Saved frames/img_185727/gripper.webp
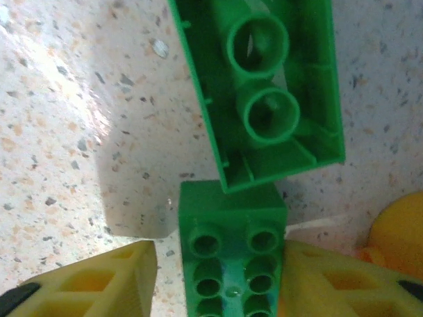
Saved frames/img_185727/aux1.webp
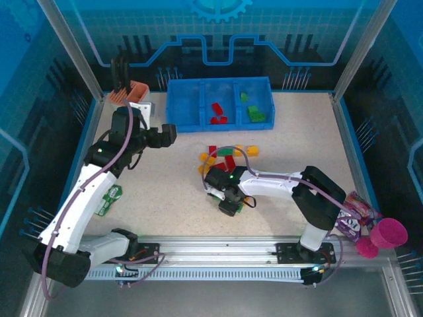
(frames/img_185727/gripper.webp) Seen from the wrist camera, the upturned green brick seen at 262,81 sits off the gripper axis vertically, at 59 millimetres up.
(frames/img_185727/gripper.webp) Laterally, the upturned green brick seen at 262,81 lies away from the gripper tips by 11 millimetres right.
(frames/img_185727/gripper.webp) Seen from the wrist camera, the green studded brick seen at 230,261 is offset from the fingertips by 4 millimetres right.
